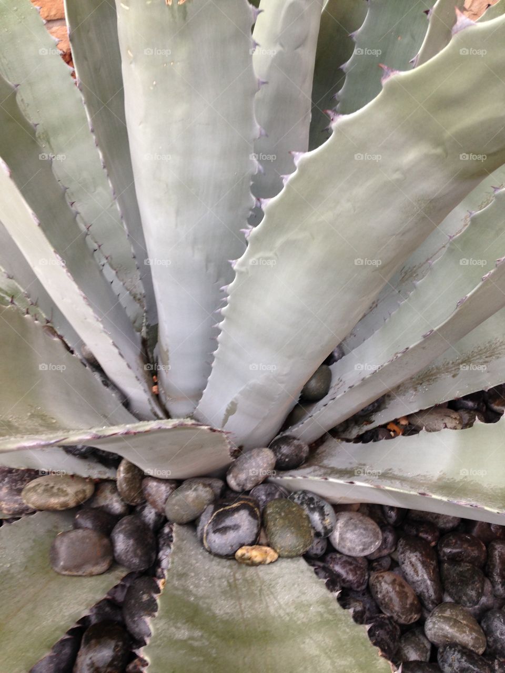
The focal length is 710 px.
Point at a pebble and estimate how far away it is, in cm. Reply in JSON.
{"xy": [421, 569], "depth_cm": 49.4}
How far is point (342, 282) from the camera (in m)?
0.406
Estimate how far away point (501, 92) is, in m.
0.334
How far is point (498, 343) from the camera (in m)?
0.530
